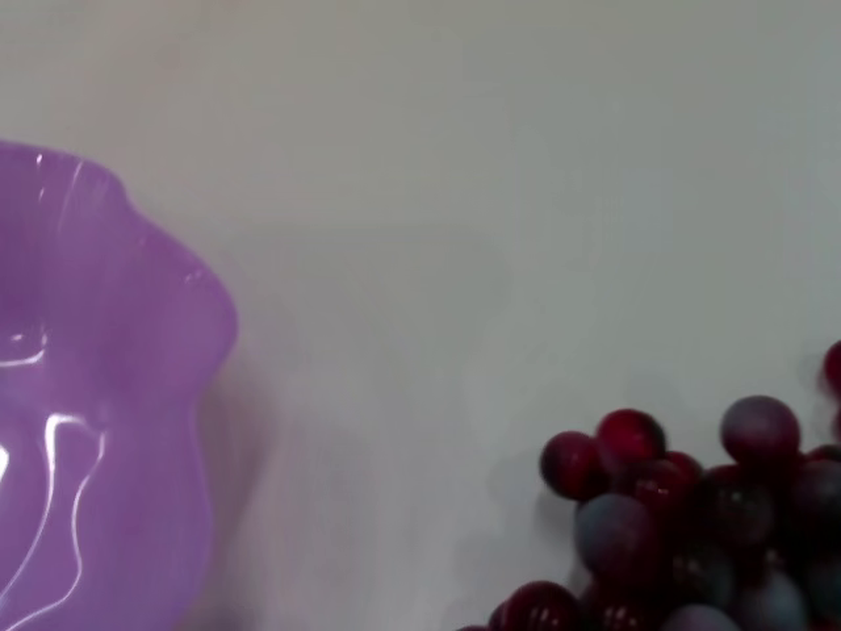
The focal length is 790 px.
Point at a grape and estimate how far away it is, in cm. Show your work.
Pixel: (573, 473)
Edges: (543, 477), (598, 458)
Apparent span = sqrt((598 - 543)**2 + (477 - 458)**2) = 58 px
True span ~ 1.6 cm
Depth = focal length * true span / apparent span = 790 * 1.6 / 58 = 21.8 cm
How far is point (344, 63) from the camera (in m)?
0.37
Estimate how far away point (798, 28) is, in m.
0.39
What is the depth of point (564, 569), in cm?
22.4
